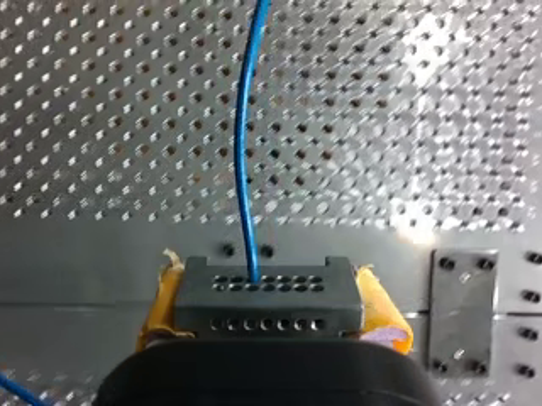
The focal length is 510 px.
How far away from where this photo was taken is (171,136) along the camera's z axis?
385 mm

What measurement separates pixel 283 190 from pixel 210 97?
0.293 feet

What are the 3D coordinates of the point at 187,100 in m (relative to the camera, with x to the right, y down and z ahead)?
(-0.063, -0.077, 0.385)

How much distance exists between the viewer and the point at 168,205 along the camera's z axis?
0.391 meters

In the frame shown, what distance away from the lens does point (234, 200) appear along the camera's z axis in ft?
1.280

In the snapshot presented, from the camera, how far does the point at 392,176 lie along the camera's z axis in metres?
0.397

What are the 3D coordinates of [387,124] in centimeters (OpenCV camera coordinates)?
(8.9, -6.0, 39.4)

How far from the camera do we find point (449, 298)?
15.73 inches

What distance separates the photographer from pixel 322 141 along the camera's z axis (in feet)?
1.287

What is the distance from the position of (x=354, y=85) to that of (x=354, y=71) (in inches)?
0.40

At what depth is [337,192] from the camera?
0.396 metres

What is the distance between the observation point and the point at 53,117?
38.0cm

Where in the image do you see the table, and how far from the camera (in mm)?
(422,127), 396 mm

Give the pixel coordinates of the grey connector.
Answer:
(268, 296)

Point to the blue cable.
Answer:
(241, 153)

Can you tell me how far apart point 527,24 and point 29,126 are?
382 mm

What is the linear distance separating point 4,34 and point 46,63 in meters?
0.038
